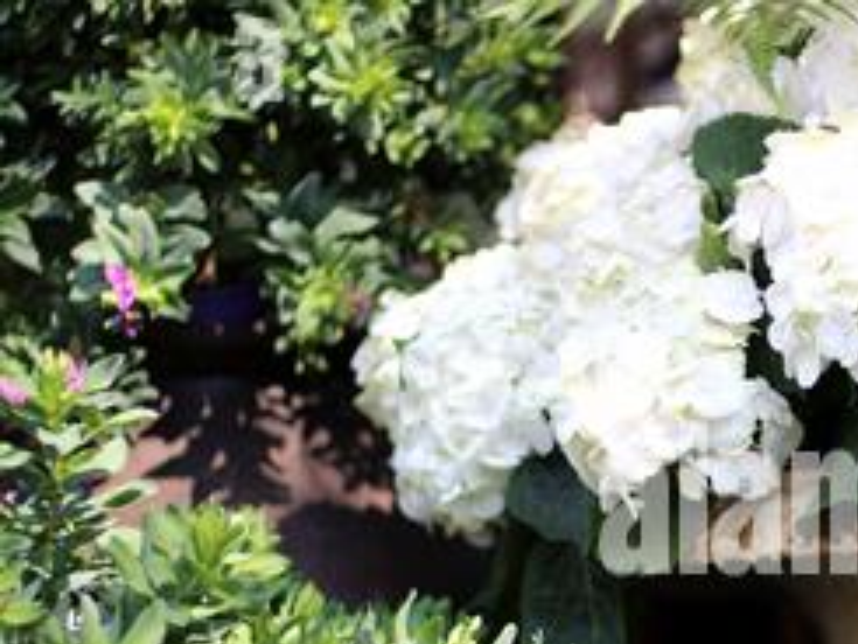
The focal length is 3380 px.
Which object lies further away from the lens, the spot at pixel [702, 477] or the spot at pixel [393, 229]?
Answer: the spot at pixel [393, 229]
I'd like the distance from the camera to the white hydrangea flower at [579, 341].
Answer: 1.67 m
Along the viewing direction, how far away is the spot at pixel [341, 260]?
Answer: 1.87 m
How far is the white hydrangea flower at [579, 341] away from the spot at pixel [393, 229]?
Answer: 0.30 m
